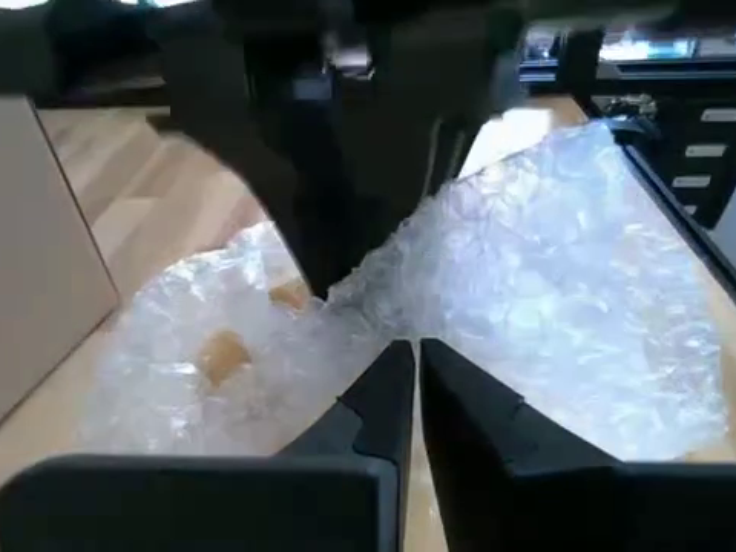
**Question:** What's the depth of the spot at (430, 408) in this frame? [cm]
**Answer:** 9.2 cm from the camera.

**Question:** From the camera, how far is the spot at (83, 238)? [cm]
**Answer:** 27.8 cm.

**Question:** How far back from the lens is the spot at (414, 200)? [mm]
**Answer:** I'd say 105 mm.

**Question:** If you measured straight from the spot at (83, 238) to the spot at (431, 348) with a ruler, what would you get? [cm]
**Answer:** Approximately 25.1 cm.

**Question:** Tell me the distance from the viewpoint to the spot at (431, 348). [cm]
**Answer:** The camera is 10.0 cm from the spot at (431, 348).

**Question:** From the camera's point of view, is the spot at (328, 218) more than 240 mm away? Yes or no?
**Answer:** no

